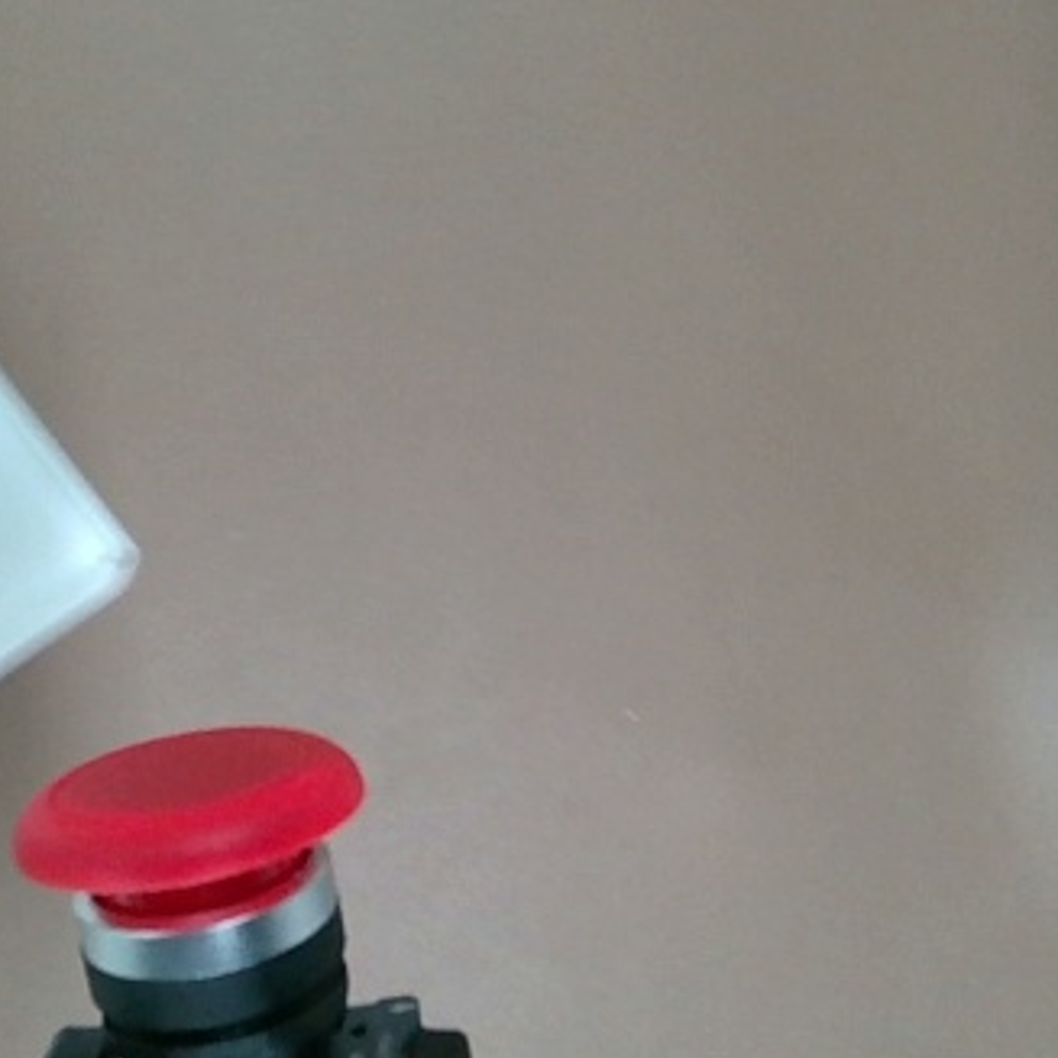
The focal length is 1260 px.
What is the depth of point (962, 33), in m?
0.503
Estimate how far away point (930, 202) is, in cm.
50.0
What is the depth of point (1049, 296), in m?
0.508
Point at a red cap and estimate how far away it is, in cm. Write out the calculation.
Position in the image: (182, 826)
Edge pixels: (26, 870), (362, 786)
Size in pixels = √((362 − 26)² + (870 − 786)²) = 346 px
Actual size ≈ 4.0 cm
Distance from the camera = focal length × actual size ÷ size in pixels = 1260 × 4.0 ÷ 346 = 14.6 cm
